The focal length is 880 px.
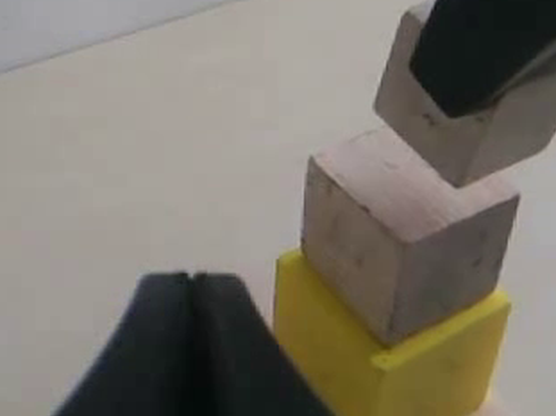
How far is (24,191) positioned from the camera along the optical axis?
570 millimetres

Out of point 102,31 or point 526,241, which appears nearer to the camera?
point 526,241

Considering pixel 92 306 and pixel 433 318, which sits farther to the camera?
pixel 92 306

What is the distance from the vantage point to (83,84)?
0.660 meters

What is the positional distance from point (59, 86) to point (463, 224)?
17.39 inches

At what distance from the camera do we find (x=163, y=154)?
23.74 inches

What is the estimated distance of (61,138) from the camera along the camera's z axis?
611mm

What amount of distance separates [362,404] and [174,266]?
22.4 cm

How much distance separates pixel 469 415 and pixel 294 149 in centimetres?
28.1

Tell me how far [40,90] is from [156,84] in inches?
3.50

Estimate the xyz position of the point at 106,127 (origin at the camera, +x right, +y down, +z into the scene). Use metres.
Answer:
(-0.123, -0.057, 0.621)

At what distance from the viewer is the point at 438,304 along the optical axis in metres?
0.312

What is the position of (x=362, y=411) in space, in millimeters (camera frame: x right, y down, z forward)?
(29, 71, 329)

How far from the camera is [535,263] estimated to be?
21.44 inches

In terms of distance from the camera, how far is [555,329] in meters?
0.510

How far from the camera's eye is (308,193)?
316 mm

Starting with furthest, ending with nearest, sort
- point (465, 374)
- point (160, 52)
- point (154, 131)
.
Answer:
point (160, 52) > point (154, 131) > point (465, 374)

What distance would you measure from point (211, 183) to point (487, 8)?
1.230 feet

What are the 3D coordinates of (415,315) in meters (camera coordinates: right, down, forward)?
(0.045, 0.035, 0.308)

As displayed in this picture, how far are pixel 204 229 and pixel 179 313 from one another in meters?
0.450

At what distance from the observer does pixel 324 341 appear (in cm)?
33.3

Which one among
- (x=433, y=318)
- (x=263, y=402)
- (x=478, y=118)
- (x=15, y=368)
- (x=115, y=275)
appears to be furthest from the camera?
(x=115, y=275)

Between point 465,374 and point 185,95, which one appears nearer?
point 465,374
